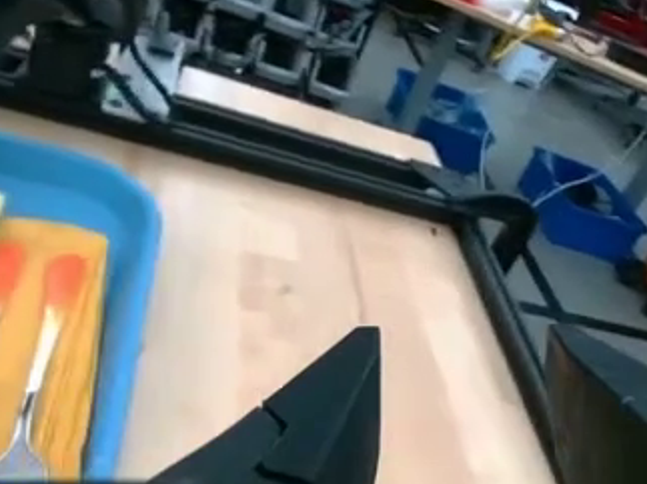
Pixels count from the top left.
the point at (317, 85) camera depth: 2.24m
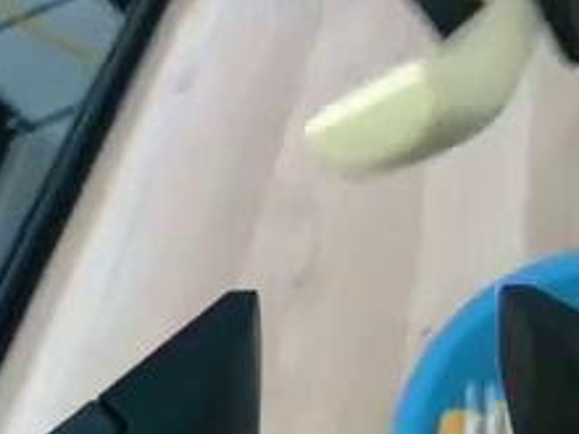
the point at (248, 140) camera depth: 0.49m
